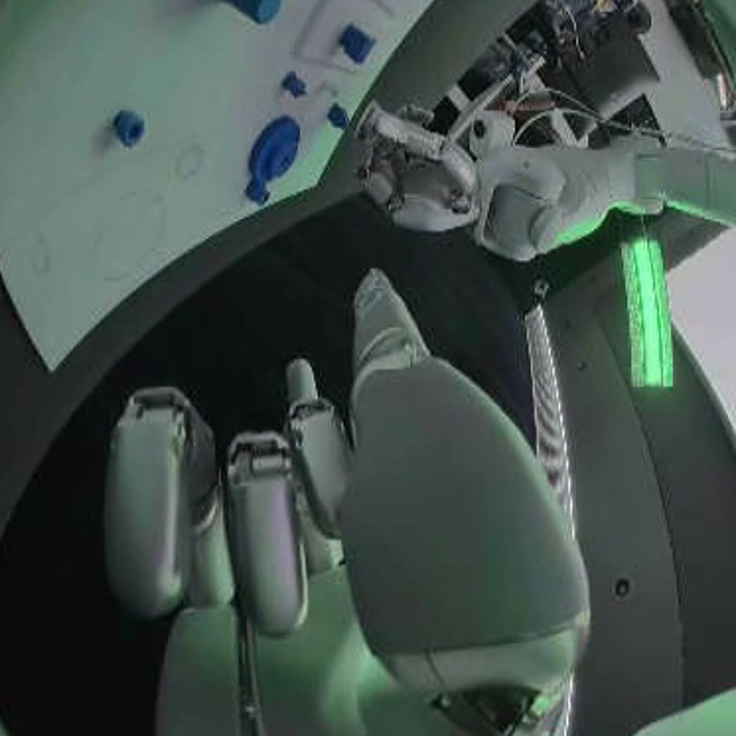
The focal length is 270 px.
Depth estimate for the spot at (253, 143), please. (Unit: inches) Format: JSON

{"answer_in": 8.2}

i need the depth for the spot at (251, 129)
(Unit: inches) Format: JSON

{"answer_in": 7.5}

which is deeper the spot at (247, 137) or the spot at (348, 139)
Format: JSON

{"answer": "spot at (348, 139)"}

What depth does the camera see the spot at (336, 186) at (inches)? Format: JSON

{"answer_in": 19.9}

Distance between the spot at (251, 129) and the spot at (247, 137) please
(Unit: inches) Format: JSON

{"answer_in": 0.3}

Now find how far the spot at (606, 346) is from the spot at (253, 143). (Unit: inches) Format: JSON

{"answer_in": 94.6}

